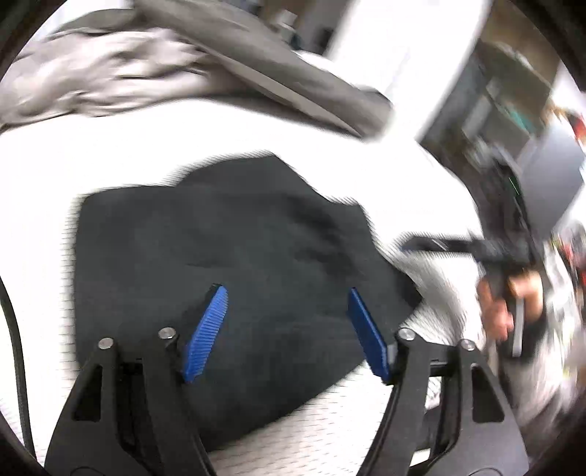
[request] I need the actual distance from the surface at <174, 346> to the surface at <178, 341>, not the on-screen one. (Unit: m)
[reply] 0.003 m
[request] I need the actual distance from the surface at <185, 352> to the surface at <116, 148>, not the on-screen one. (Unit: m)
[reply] 0.424 m
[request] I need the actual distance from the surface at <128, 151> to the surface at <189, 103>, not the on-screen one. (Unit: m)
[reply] 0.236 m
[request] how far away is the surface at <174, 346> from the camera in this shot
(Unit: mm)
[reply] 68 mm
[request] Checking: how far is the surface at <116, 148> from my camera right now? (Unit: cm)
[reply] 31.0 cm
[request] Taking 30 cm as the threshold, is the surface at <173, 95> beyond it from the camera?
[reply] yes
